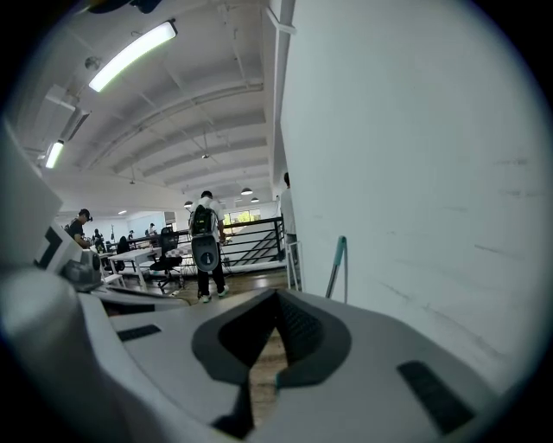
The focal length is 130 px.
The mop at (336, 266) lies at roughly 38.0 cm from the camera.
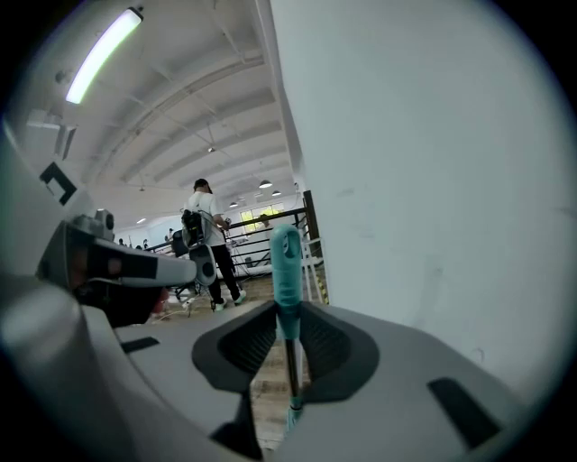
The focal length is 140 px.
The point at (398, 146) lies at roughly 11.0 cm from the camera.
